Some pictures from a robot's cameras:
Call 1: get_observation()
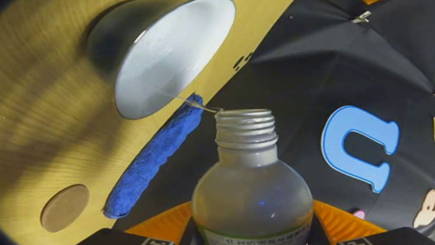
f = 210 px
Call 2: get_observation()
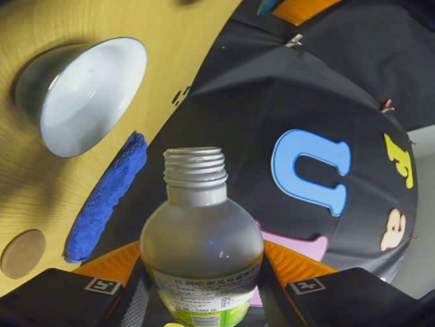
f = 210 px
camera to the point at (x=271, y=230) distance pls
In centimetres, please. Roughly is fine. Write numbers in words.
Fifty-two centimetres
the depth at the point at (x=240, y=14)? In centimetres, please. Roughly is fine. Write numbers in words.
Forty-eight centimetres
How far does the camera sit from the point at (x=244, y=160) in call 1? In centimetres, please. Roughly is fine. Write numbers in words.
Nine centimetres
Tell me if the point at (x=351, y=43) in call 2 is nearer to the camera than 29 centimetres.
No
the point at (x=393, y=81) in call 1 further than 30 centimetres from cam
Yes
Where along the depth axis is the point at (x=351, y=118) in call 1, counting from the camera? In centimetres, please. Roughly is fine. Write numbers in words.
Fifty centimetres
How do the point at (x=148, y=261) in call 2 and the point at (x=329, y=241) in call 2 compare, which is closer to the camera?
The point at (x=148, y=261) in call 2
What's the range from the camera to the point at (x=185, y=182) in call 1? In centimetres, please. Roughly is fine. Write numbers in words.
Fifty-one centimetres
